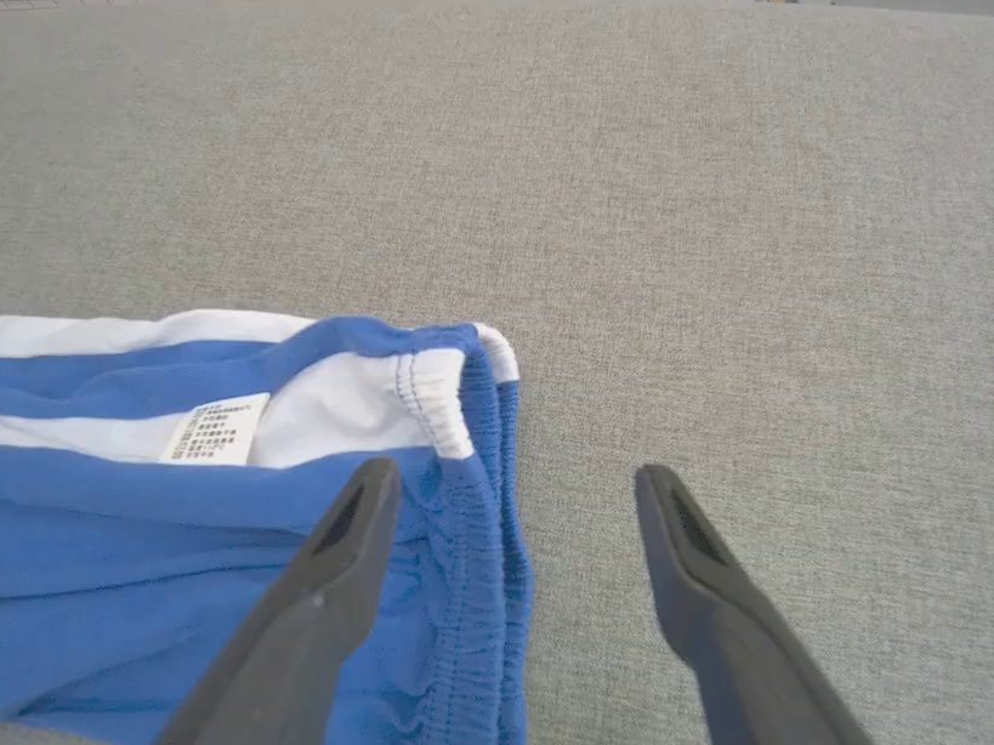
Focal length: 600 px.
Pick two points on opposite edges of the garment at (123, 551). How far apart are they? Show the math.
True span ~ 13.4 cm
Edge pixels: (113, 742), (136, 322)
Apparent span = sqrt((136 - 113)**2 + (742 - 322)**2) = 421 px
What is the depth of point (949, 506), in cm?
17.1
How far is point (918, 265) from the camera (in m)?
0.205
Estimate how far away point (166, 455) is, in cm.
17.2
